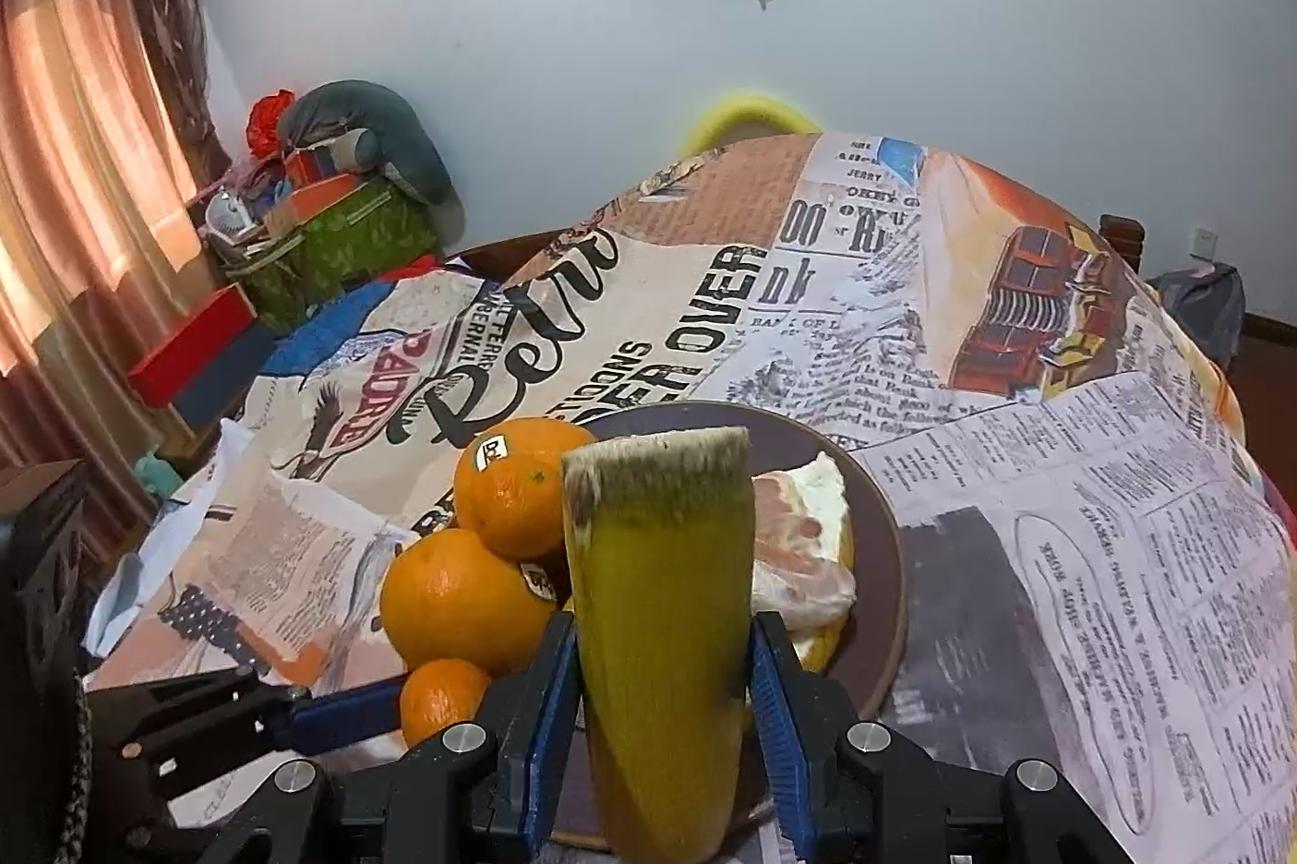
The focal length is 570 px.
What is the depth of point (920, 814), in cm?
5.9
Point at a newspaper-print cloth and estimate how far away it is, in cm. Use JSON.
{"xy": [1119, 595], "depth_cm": 16.3}
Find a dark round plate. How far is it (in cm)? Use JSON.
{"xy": [872, 641], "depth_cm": 16.8}
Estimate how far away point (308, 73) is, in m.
1.173
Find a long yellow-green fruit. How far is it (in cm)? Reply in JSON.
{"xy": [657, 511], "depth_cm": 9.2}
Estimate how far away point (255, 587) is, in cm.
25.9
